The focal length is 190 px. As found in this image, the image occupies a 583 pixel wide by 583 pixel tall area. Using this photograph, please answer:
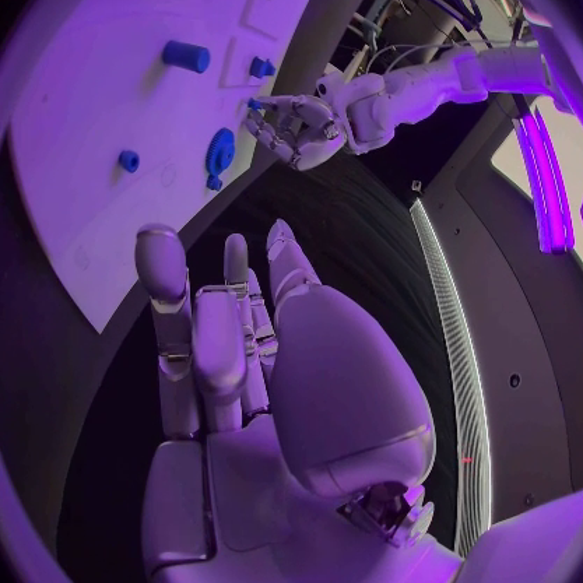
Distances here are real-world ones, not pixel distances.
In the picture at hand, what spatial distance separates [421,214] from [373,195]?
101.1cm

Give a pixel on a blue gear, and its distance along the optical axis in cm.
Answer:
(221, 151), 23.5 cm

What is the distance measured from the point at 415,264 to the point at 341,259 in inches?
46.08

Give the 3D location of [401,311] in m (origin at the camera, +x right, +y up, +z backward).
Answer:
(0.792, -0.109, -1.197)

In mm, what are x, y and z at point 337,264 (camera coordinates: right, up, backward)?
(269, 126, -1069)

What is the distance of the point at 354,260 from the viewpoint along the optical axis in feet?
3.84

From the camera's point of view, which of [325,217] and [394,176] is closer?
[325,217]

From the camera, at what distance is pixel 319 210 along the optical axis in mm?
1242

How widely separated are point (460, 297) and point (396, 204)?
4.499 ft

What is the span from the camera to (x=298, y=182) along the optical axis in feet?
4.22

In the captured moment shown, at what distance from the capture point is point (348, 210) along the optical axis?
4.736ft

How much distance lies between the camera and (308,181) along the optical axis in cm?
135.8

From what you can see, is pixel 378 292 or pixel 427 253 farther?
pixel 427 253

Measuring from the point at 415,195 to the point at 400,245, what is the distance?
139.4 centimetres

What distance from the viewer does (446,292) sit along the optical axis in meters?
1.57

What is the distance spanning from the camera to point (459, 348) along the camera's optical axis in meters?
1.25

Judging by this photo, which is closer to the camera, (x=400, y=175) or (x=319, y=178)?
(x=319, y=178)

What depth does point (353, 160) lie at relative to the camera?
218.0 centimetres
